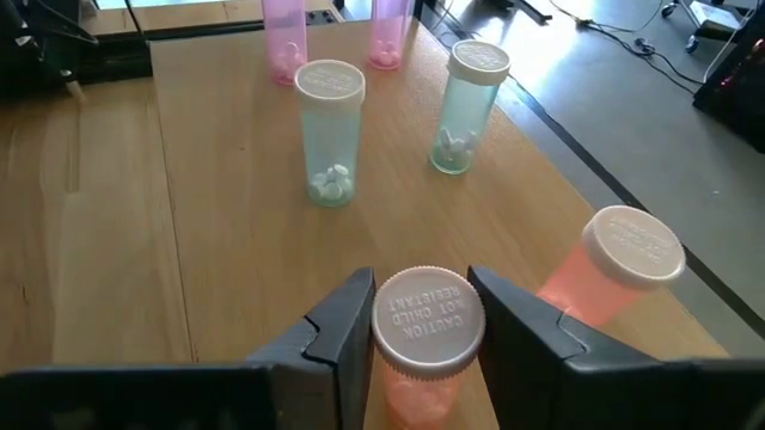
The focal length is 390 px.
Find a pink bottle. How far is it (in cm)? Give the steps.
Position in the image: (291, 51)
Endpoints: (268, 42), (305, 41)
Span in the image = sqrt((305 - 268)**2 + (42 - 41)**2) = 37 px
Real span ~ 2.1 cm
Distance = focal length * real span / span in the image = 390 * 2.1 / 37 = 22.1 cm
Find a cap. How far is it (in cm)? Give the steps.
Position in the image: (428, 318)
Endpoints: (428, 266), (428, 379)
Span in the image = 379 - 266 = 113 px
Real span ~ 2.6 cm
Distance = focal length * real span / span in the image = 390 * 2.6 / 113 = 9.0 cm
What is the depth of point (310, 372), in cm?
4.6
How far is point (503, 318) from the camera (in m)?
0.079
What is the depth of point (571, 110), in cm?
199.6
